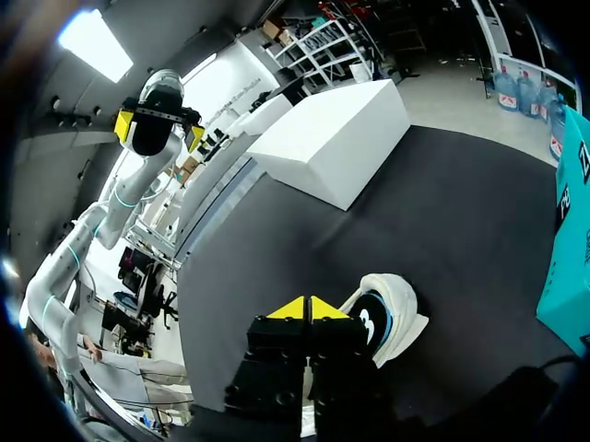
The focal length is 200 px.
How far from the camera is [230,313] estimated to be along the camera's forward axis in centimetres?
42.0

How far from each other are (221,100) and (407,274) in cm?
479.8

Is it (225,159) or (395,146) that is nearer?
(395,146)

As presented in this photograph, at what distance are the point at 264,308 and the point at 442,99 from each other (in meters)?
2.55

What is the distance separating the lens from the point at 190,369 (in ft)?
1.27

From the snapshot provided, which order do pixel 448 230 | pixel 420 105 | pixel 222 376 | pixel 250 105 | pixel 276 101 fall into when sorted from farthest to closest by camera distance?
pixel 250 105 → pixel 420 105 → pixel 276 101 → pixel 222 376 → pixel 448 230

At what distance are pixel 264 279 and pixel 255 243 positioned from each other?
12.8 cm

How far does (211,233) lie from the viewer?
0.76 metres

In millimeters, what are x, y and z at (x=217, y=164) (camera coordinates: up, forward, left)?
(602, 1654, 887)

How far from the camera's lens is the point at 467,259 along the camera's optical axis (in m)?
0.20

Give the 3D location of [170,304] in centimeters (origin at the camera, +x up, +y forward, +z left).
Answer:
(-128.4, 240.3, 229.4)

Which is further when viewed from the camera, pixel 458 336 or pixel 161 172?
pixel 161 172

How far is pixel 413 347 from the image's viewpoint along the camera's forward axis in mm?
188

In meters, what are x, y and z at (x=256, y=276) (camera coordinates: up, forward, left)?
(-0.119, 0.438, 0.124)

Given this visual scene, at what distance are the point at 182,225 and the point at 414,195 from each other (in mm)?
1508

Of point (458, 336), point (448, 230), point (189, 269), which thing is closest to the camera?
point (458, 336)

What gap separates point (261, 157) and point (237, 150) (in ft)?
3.56

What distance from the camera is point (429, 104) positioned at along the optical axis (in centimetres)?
155.7

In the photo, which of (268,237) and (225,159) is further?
(225,159)

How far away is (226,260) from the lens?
22.34 inches

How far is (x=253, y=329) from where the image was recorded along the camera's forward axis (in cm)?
7.2

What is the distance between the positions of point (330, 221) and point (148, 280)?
6.654ft

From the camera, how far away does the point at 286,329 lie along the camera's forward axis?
0.240 ft
